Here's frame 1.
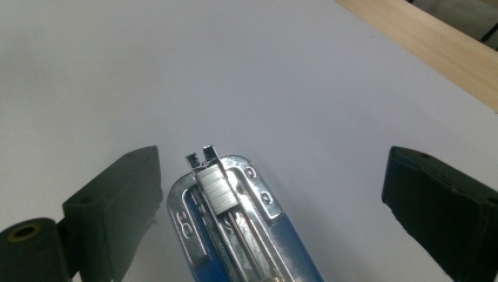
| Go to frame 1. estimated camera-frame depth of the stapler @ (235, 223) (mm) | 117 |
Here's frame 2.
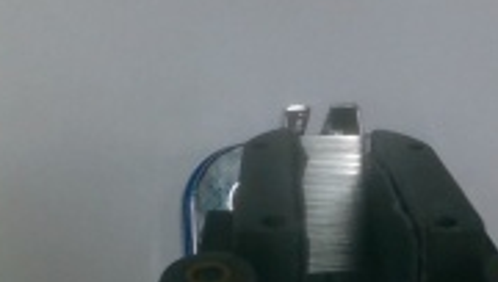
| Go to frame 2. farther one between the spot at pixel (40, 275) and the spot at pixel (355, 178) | spot at pixel (40, 275) |
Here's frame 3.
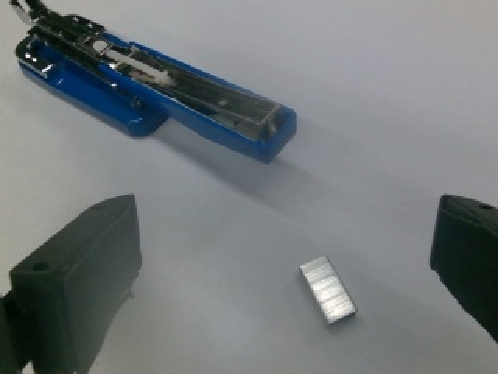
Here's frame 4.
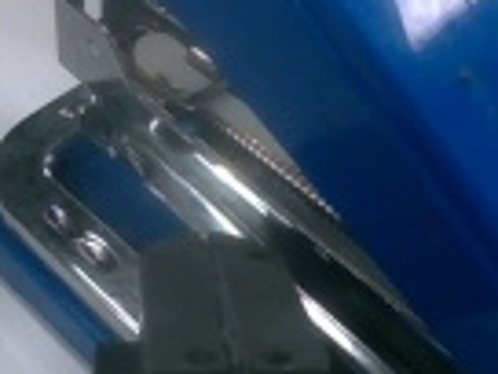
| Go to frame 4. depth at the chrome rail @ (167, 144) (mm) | 115 |
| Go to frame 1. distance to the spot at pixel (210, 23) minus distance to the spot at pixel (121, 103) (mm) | 54 |
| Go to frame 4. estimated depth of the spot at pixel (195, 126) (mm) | 114 |
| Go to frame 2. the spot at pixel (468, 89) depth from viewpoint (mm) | 160 |
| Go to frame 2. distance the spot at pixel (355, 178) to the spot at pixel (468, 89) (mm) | 80 |
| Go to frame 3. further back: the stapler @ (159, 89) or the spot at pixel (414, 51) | spot at pixel (414, 51) |
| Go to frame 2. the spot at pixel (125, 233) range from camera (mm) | 144 |
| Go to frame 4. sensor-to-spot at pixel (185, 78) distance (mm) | 114 |
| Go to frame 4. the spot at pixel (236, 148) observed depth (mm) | 107 |
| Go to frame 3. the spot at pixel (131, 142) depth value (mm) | 193 |
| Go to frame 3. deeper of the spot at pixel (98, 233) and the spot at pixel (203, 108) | spot at pixel (203, 108) |
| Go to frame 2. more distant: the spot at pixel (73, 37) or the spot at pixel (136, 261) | spot at pixel (73, 37) |
